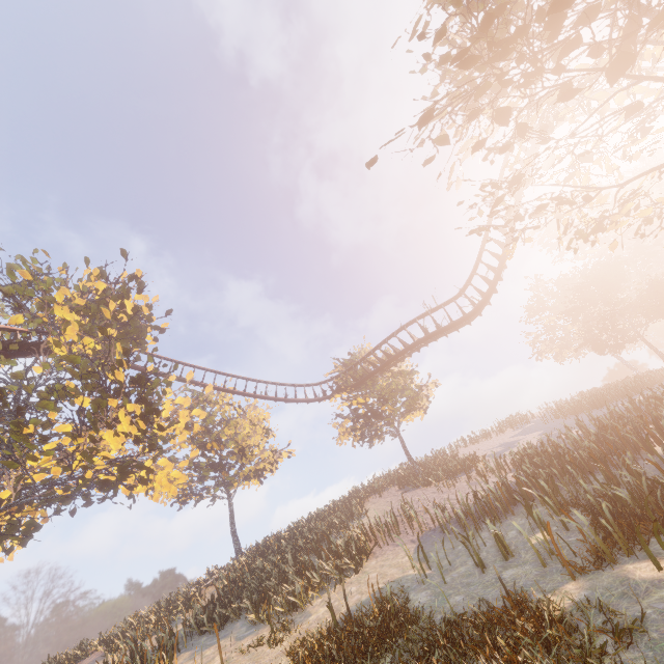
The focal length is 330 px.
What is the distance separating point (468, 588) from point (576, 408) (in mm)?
27775

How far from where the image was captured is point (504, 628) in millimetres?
5836

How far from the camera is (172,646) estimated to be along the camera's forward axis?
13.0 metres

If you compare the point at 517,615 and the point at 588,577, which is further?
the point at 588,577

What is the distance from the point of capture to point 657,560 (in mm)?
5496

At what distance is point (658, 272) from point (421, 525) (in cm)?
5073

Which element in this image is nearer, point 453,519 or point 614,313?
point 453,519

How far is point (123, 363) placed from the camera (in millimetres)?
13188

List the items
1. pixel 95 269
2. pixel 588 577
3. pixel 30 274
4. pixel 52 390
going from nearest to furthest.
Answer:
1. pixel 588 577
2. pixel 52 390
3. pixel 30 274
4. pixel 95 269

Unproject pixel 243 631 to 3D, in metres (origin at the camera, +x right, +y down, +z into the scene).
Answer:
(-3.25, 10.97, 12.16)

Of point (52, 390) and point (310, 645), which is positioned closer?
point (310, 645)

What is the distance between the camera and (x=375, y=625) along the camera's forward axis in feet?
26.8

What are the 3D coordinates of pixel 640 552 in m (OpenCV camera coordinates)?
(5.75, 4.11, 6.19)

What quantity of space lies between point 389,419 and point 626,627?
2165 centimetres

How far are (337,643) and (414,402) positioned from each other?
63.2 feet

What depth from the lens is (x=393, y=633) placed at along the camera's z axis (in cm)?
708

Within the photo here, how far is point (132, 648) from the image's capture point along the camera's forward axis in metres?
13.9

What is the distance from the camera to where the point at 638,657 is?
13.4 feet

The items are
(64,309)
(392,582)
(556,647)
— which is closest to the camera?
(556,647)

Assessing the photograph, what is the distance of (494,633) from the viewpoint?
18.6ft

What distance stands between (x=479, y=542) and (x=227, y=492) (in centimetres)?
2187

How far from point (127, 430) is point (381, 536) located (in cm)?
1193

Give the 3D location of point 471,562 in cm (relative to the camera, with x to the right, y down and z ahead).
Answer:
(386, 638, 917)
